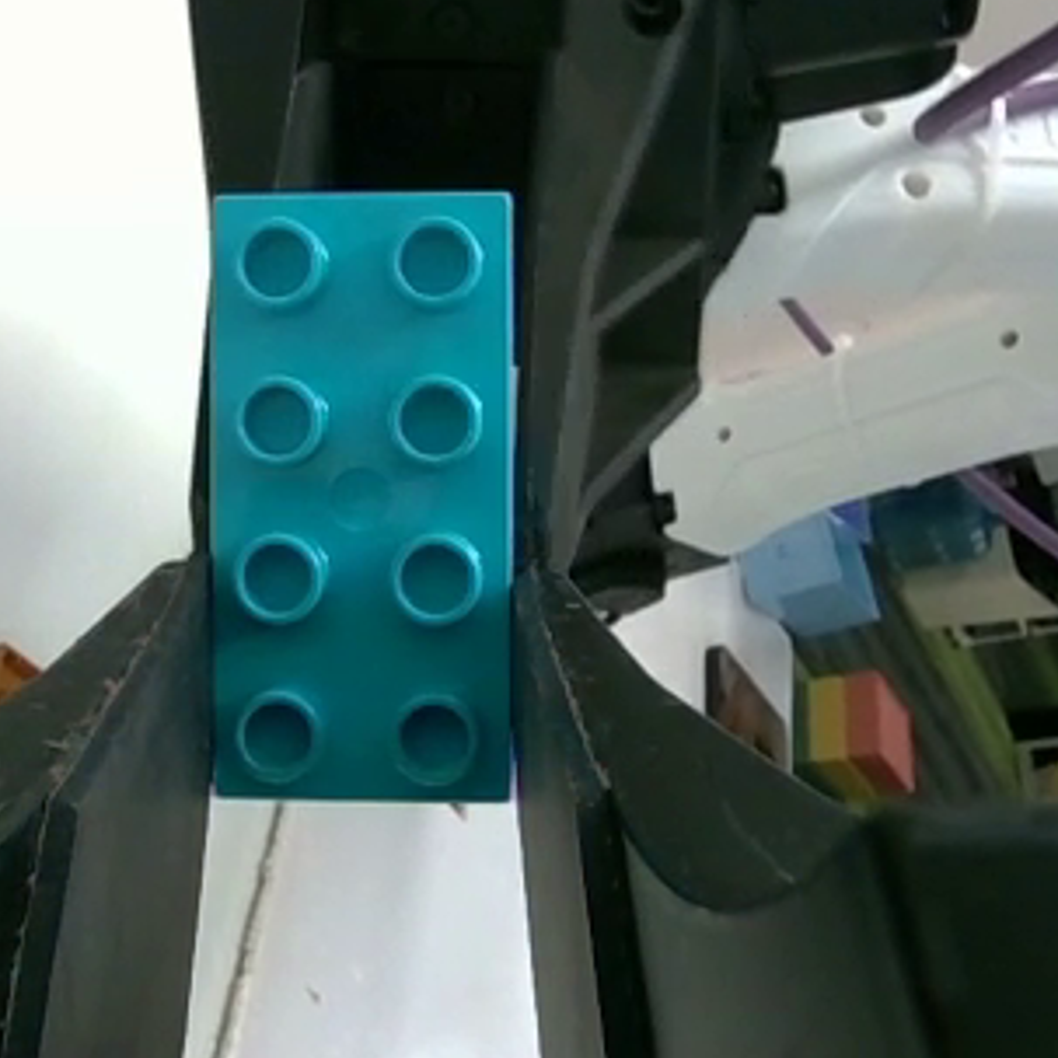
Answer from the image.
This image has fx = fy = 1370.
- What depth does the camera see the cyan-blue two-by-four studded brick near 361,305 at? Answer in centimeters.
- Around 14.2 centimeters
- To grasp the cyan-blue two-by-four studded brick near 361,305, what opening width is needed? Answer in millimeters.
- Around 31 millimeters
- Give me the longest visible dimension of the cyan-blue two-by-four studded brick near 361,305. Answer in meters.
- Around 0.062 meters
